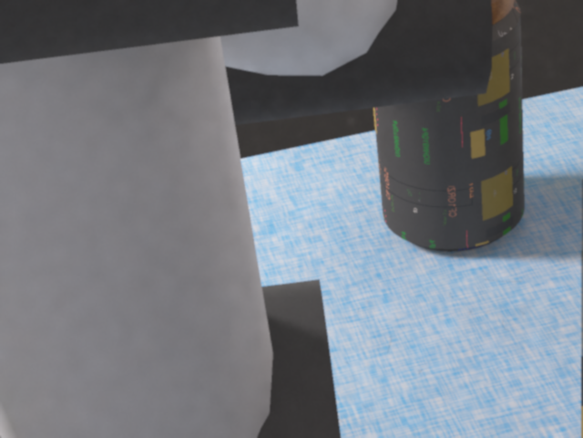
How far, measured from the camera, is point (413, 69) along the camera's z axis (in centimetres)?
50.5

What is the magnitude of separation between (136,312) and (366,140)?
585 millimetres

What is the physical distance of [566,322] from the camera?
2.391 feet

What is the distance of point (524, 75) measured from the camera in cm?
122.7

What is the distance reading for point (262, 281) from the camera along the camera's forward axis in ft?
2.575

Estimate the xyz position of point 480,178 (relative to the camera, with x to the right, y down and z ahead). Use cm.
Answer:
(9.8, -2.1, 75.8)

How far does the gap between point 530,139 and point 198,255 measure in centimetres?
58.1

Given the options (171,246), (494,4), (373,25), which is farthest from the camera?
(494,4)

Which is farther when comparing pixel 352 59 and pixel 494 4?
pixel 494 4

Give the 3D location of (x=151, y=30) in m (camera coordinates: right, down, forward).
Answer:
(-0.023, -0.031, 0.244)

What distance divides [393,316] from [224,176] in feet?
1.438

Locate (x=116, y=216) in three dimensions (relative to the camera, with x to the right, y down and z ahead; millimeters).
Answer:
(-35, 0, 294)

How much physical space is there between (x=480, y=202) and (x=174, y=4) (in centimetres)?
54.4

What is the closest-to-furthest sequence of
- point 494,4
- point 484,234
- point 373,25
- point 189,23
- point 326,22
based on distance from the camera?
point 189,23, point 326,22, point 373,25, point 494,4, point 484,234

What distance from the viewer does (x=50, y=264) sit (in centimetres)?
29.9

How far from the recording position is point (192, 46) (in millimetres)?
285

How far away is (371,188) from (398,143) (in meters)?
0.094

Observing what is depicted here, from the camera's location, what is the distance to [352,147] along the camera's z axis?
0.890m

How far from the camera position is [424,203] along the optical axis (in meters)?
0.769

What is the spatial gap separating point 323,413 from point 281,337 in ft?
0.088

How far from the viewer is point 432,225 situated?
2.543 feet

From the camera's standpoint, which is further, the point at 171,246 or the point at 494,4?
the point at 494,4
